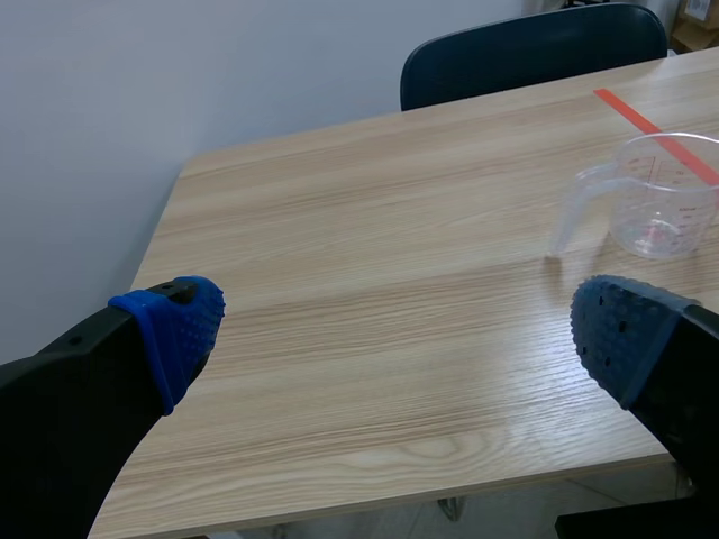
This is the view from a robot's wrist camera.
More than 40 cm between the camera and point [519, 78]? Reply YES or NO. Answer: YES
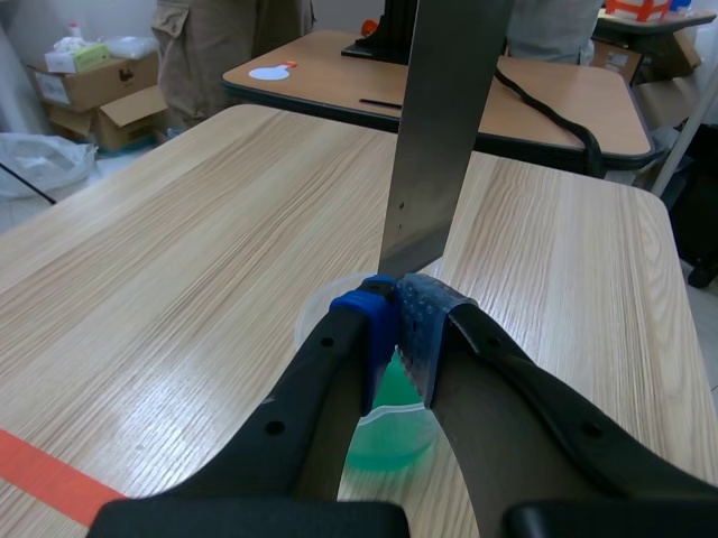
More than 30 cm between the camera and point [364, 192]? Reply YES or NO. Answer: YES
